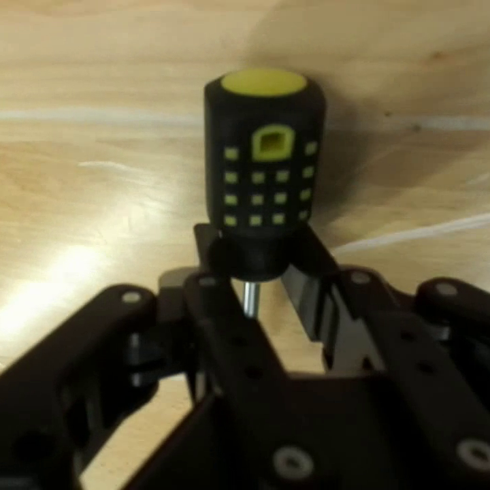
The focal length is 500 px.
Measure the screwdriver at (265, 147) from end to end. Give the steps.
Physical size ≈ 6.3 cm
Endpoints: (264, 68), (267, 279)
Apparent size = √((267 − 264)² + (279 − 68)²) = 211 px
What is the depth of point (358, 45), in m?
0.15
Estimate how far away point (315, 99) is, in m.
0.13
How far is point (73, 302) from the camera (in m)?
0.25
